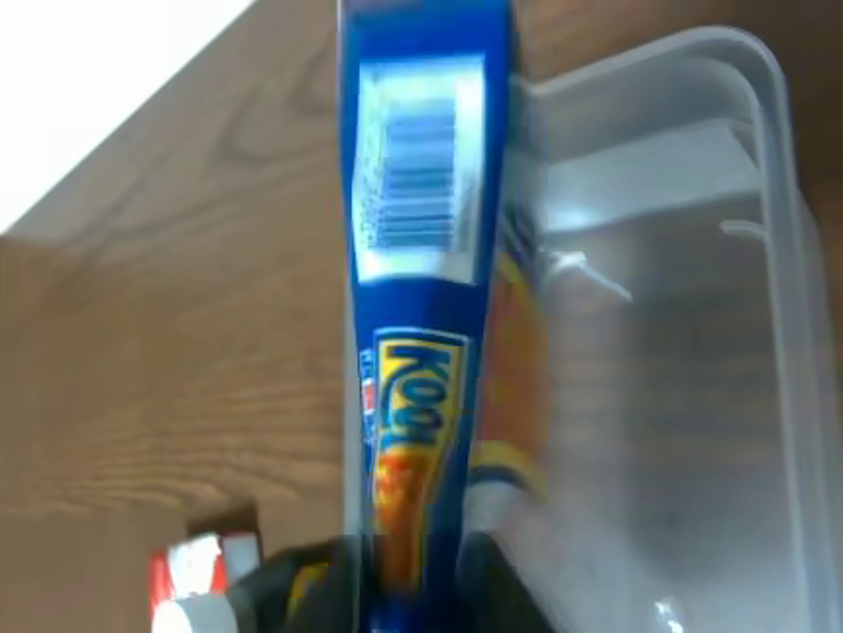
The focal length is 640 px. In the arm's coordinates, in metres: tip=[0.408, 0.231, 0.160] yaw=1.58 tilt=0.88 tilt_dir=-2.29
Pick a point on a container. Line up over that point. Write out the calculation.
Container: pixel (682, 553)
Spot straight below the gripper: (746, 496)
Error right in the picture ≈ -0.022 m
Error up in the picture ≈ -0.023 m
Picture right, in the arm's axes = (cos(yaw), sin(yaw)) = (cos(1.58), sin(1.58)) = (-0.009, 1.000)
Picture up, in the arm's axes = (-sin(yaw), cos(yaw)) = (-1.000, -0.009)
Move = error right × picture right + error up × picture up = -0.022 × (-0.009, 1.000) + (-0.023) × (-1.000, -0.009) = (0.023, -0.022) m
Goal = tip + move = (0.408, 0.231) + (0.023, -0.022) = (0.431, 0.209) m
Distance to move = √(0.023² + (-0.022)²) = 0.032 m
Lined up already (within 0.02 m)? 0.032 ≥ 0.02, so no
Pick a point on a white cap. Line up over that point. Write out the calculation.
White cap: pixel (193, 620)
Spot straight below the gripper: (746, 496)
Error right in the picture ≈ -0.167 m
Error up in the picture ≈ -0.051 m
Picture right, in the arm's axes = (cos(yaw), sin(yaw)) = (cos(1.58), sin(1.58)) = (-0.009, 1.000)
Picture up, in the arm's axes = (-sin(yaw), cos(yaw)) = (-1.000, -0.009)
Move = error right × picture right + error up × picture up = -0.167 × (-0.009, 1.000) + (-0.051) × (-1.000, -0.009) = (0.053, -0.167) m
Goal = tip + move = (0.408, 0.231) + (0.053, -0.167) = (0.461, 0.064) m
Distance to move = √(0.053² + (-0.167)²) = 0.175 m
Lined up already (within 0.02 m)? 0.175 ≥ 0.02, so no
